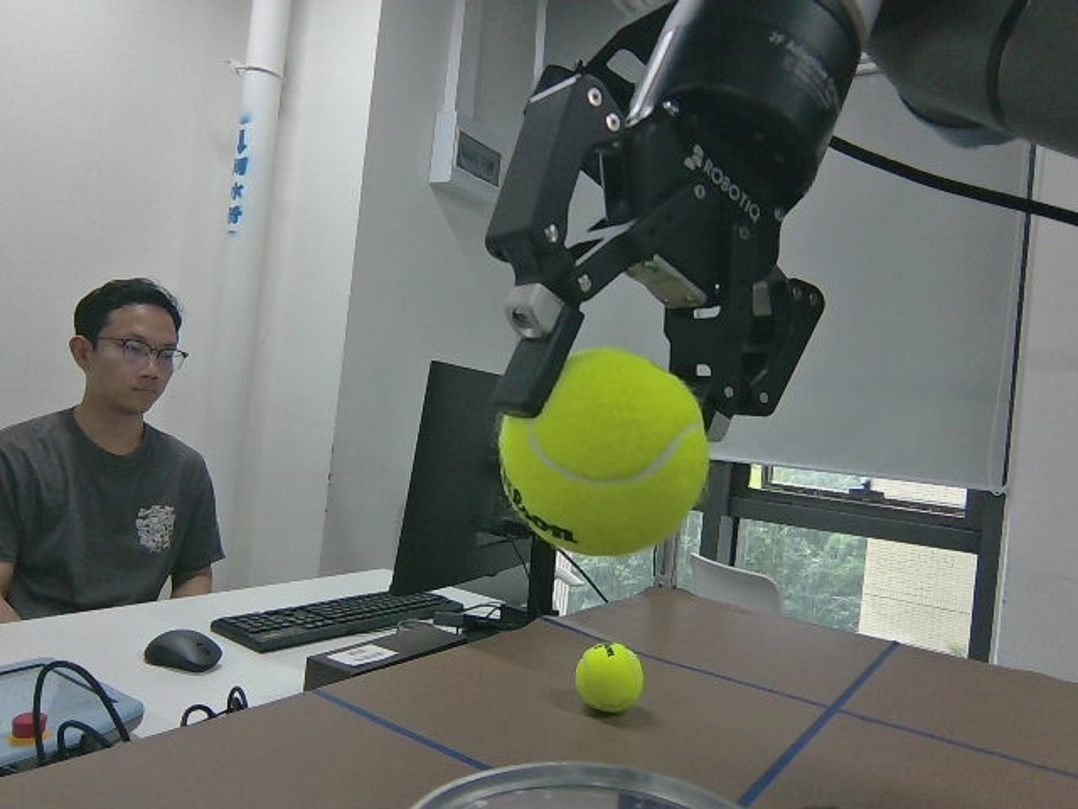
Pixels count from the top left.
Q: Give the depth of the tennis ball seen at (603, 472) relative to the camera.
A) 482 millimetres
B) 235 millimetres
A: B
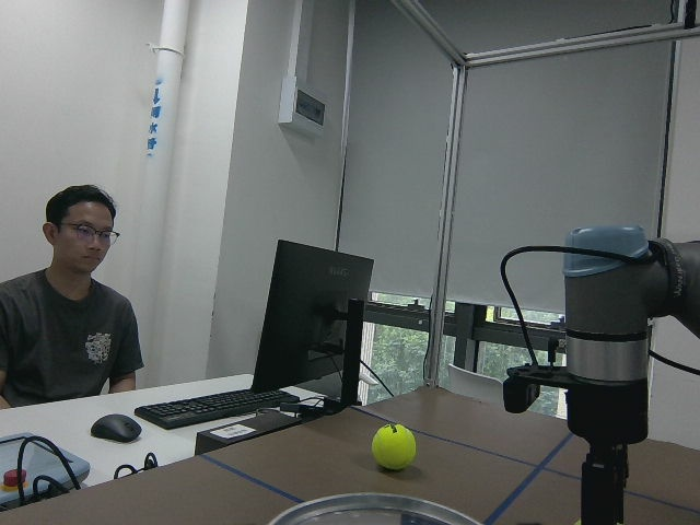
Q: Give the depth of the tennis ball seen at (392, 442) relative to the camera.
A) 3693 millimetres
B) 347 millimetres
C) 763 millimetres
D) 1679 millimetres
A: C
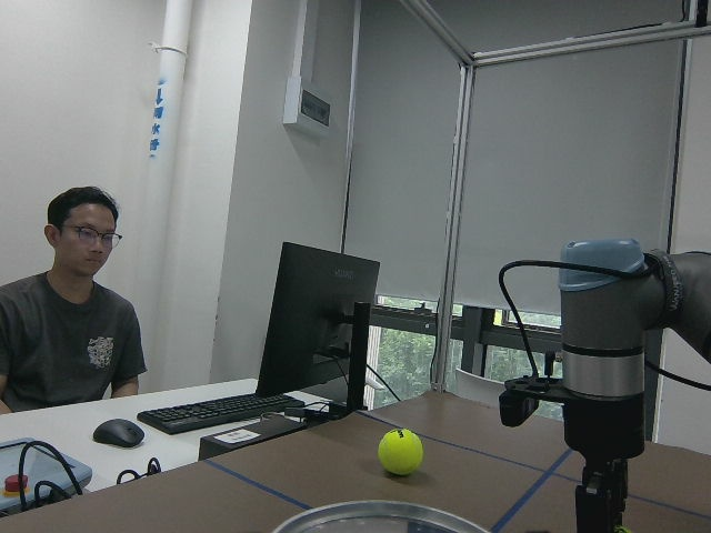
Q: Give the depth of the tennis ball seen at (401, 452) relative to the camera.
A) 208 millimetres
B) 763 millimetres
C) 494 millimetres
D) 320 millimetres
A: B
